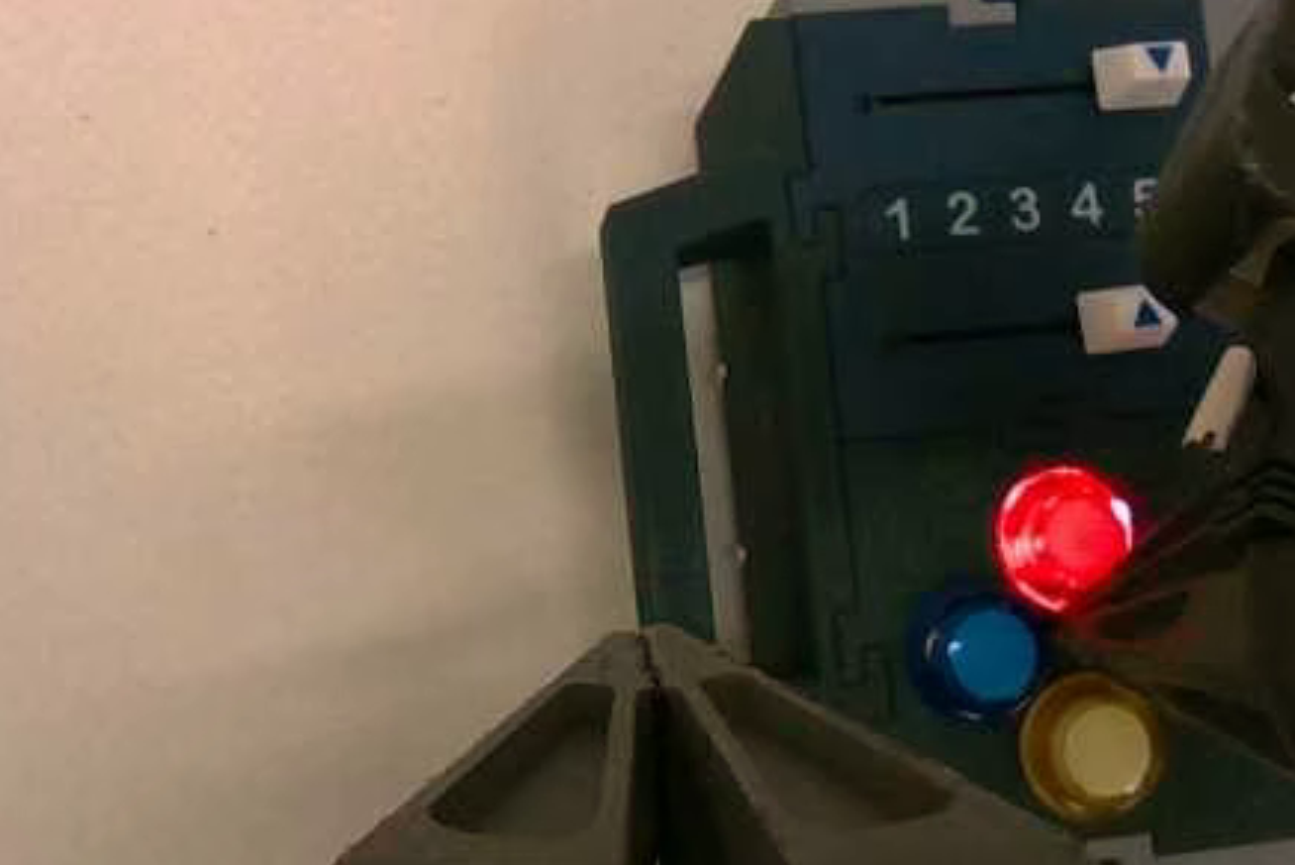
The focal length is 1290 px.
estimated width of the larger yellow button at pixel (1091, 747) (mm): 30
